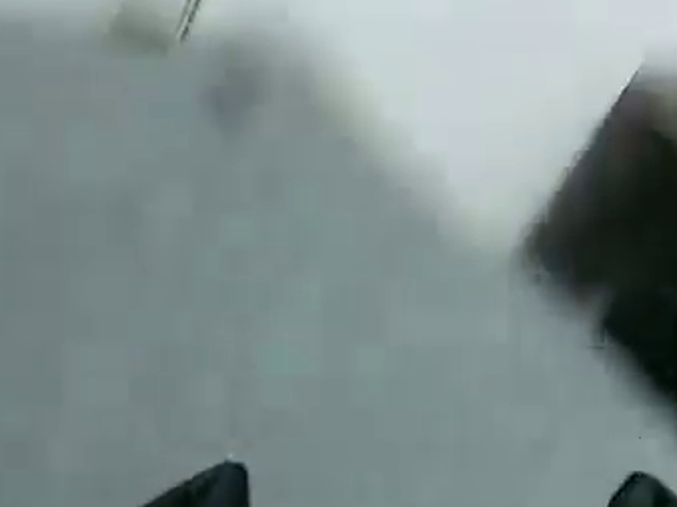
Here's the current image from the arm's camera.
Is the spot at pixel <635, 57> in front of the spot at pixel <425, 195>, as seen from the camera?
nope
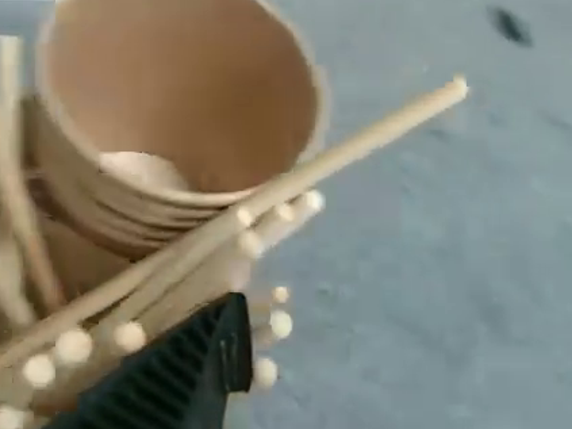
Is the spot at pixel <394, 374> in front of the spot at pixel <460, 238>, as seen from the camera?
yep
